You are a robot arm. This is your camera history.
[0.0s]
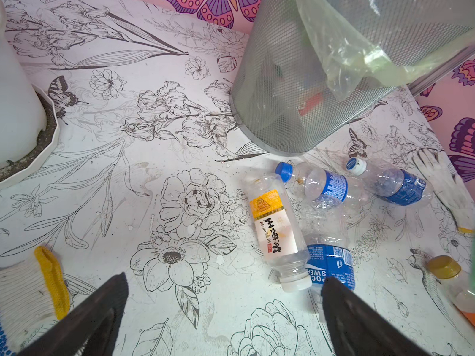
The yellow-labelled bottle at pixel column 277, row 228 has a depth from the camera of 289 millimetres.
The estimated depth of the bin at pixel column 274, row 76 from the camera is 285 millimetres.
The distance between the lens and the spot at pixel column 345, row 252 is 294 millimetres.
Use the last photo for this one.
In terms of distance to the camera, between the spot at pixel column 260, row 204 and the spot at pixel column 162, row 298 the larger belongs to the spot at pixel column 260, row 204.
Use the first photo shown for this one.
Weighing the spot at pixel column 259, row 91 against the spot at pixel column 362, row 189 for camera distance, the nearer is the spot at pixel column 259, row 91.
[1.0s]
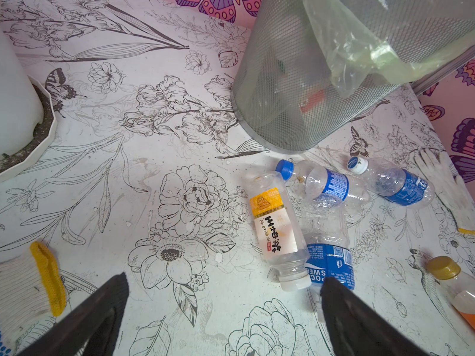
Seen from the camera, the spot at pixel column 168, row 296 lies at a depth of 245 millimetres.
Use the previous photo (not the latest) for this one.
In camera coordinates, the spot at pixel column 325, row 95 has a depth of 261 millimetres.
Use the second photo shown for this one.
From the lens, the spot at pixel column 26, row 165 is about 228 millimetres away.
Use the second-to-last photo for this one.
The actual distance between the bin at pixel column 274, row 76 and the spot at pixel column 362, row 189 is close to 311 millimetres.
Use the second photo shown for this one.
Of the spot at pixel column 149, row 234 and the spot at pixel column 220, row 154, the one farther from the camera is the spot at pixel column 220, row 154.
